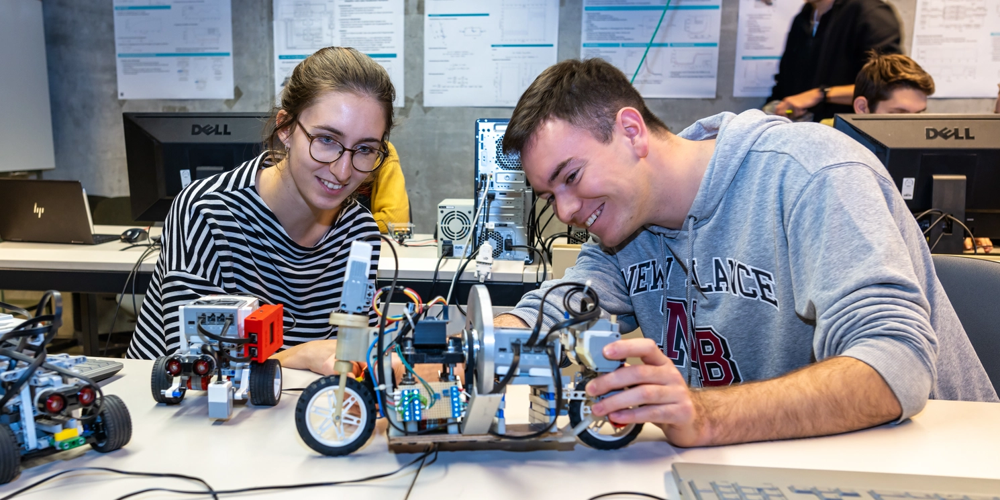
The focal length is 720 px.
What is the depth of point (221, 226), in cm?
114.4
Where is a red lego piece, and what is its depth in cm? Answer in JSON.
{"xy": [264, 332], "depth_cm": 85.3}
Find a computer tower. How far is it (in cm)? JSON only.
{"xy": [501, 194], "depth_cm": 174.8}
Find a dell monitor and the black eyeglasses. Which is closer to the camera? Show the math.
Dell monitor: pixel (183, 153), depth ≈ 176.6 cm
Black eyeglasses: pixel (337, 150), depth ≈ 114.3 cm
Depths: 114.3 < 176.6
Closer to the camera: black eyeglasses
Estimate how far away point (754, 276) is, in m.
1.01
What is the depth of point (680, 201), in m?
1.07
